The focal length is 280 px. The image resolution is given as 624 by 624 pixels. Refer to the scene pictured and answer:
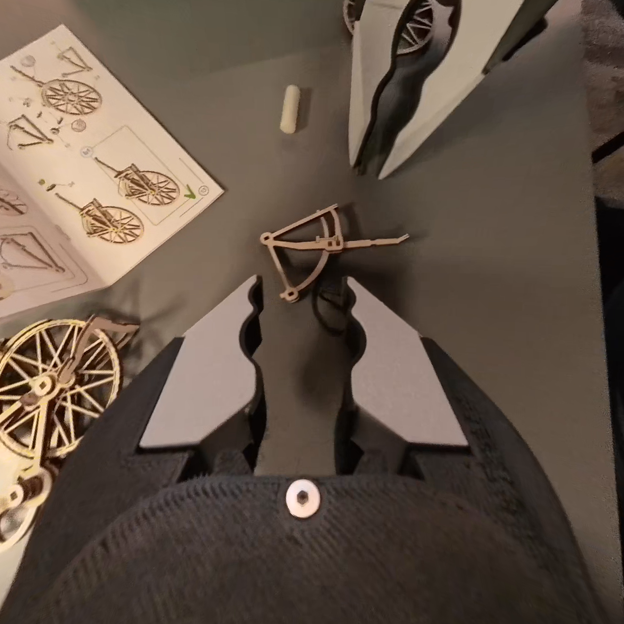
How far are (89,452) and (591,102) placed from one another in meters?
1.63

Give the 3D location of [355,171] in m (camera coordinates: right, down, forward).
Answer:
(0.028, -0.090, 0.178)

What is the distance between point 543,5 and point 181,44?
20.2 centimetres

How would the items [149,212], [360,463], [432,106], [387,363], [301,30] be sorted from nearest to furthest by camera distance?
[360,463] → [387,363] → [432,106] → [149,212] → [301,30]

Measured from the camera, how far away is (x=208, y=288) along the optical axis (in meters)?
0.16

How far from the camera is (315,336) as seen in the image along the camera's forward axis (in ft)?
0.53

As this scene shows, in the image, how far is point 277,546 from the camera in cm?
4.5

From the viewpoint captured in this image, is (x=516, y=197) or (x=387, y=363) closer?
(x=387, y=363)

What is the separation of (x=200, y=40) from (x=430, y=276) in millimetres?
219

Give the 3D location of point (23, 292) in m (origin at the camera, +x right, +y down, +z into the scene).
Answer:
(-0.139, -0.009, 0.131)

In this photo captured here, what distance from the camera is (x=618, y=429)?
0.22 meters

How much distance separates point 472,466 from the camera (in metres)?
0.06

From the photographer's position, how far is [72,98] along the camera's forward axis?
6.79 inches

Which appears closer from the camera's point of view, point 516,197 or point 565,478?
point 565,478

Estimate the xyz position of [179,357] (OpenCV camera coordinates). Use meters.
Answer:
(-0.040, 0.014, 0.085)

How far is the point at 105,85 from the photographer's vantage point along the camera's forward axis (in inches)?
6.90

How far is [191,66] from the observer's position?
0.596 ft

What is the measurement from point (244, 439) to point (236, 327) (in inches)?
1.50

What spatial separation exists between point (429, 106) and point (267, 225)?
0.10m

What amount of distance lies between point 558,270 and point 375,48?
0.17 meters

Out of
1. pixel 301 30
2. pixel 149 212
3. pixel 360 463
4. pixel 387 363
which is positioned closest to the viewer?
pixel 360 463

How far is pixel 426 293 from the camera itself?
6.68 inches

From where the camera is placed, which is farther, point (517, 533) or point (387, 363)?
point (387, 363)
